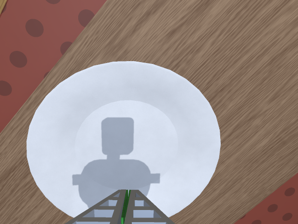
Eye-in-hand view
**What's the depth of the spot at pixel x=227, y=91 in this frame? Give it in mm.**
Roughly 284 millimetres from the viewpoint.

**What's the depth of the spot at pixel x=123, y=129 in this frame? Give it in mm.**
Roughly 283 millimetres from the viewpoint.

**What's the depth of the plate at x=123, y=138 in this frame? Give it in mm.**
Roughly 288 millimetres from the viewpoint.

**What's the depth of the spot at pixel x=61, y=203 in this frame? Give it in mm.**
Roughly 292 millimetres from the viewpoint.

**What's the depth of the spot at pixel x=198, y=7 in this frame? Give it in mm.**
Roughly 244 millimetres from the viewpoint.

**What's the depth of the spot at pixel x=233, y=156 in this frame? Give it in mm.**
Roughly 323 millimetres from the viewpoint.

